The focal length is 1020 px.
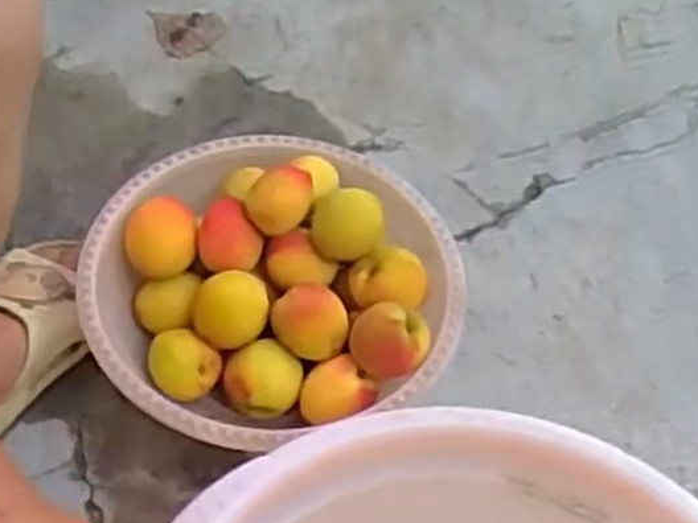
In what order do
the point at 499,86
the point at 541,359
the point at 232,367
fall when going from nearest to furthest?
the point at 232,367 → the point at 541,359 → the point at 499,86

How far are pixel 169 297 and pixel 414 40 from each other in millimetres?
421

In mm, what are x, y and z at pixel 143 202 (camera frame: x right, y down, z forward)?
(-155, -44, 757)

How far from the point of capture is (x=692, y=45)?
3.528ft

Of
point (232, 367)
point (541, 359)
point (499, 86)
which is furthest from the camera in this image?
point (499, 86)

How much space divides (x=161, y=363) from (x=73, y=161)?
0.25 metres

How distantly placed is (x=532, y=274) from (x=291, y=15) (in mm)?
375

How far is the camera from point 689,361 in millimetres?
832

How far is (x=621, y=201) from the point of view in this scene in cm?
92.4

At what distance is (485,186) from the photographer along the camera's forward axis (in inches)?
36.29

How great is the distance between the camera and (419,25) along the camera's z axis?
104.5cm

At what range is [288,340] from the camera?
0.73 m

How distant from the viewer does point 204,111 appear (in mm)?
941

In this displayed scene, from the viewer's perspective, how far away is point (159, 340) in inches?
29.00

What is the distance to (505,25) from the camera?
3.456 feet

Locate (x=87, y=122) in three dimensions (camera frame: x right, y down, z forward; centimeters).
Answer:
(-24.0, -12.8, 92.2)

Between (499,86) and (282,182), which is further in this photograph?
(499,86)

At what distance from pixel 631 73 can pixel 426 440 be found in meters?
0.57

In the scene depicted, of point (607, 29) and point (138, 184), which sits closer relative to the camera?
point (138, 184)

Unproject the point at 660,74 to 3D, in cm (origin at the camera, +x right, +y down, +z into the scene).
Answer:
(30.6, -18.5, 104.3)

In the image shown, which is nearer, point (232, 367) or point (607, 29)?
point (232, 367)

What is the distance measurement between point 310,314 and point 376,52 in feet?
1.31

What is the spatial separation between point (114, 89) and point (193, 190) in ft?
0.74
